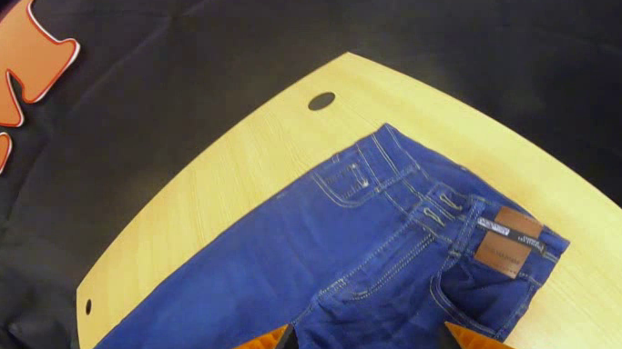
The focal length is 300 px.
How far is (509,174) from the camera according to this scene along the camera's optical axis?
0.271 metres

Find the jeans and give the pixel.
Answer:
[357,281]

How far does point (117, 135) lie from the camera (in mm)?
512

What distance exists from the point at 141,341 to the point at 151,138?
461 millimetres

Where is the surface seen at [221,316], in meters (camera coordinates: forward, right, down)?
(0.325, -0.125, 0.203)

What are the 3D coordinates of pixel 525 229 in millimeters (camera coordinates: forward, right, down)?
(192, 179, 49)

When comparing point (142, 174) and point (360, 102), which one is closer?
point (360, 102)

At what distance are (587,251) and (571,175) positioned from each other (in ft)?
0.341

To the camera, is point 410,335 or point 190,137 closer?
point 410,335

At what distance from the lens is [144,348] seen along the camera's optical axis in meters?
0.369

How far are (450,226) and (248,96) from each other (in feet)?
1.766

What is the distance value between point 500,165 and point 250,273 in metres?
0.340

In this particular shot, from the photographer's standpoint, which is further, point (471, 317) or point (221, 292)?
point (221, 292)

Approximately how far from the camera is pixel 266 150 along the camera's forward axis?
1.726ft

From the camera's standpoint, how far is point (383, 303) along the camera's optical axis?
234 millimetres

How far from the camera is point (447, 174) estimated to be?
0.300 meters

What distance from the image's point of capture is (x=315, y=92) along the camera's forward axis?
1.933ft

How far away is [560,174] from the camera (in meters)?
0.235
